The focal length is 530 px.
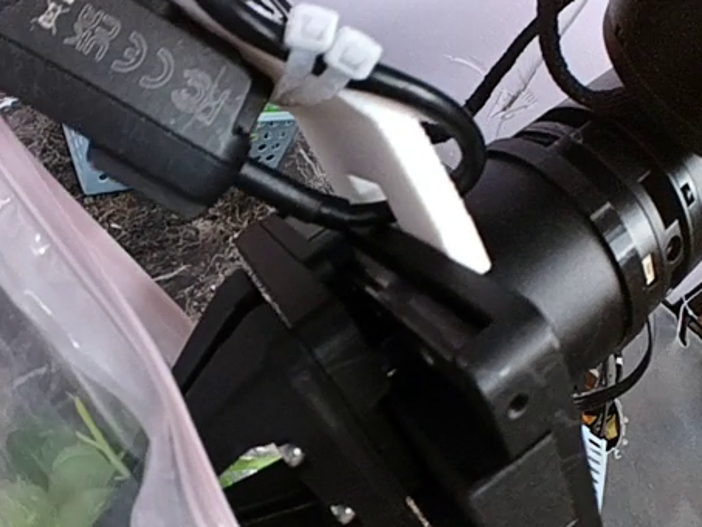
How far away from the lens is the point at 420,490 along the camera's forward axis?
0.095m

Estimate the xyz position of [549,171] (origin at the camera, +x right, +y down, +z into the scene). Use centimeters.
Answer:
(4.1, -1.9, 10.4)

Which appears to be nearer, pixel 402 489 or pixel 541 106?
pixel 402 489

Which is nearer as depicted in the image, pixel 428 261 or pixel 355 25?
pixel 428 261

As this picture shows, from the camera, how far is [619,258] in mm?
98

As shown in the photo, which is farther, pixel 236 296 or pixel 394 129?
pixel 236 296

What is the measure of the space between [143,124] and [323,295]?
0.133ft

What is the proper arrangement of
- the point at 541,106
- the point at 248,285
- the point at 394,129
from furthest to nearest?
the point at 541,106, the point at 248,285, the point at 394,129

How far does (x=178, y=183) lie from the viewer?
2.99 inches

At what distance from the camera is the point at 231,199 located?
1.550 ft

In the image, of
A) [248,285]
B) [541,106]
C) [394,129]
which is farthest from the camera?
[541,106]

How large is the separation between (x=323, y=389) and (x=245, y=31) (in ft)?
0.182

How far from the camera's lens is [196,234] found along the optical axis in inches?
16.93

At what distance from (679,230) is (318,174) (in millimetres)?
462

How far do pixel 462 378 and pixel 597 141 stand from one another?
71mm

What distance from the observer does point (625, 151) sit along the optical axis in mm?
106

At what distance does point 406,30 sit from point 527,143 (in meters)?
0.609

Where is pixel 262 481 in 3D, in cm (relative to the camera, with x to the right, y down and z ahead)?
(-2.1, 5.4, 12.2)

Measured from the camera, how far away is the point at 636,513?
0.450 meters

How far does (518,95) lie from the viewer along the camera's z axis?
0.656 m

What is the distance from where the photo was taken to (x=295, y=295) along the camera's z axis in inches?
3.66

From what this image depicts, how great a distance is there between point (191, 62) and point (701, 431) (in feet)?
2.489

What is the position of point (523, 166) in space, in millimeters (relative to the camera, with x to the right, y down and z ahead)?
(37, -21, 109)
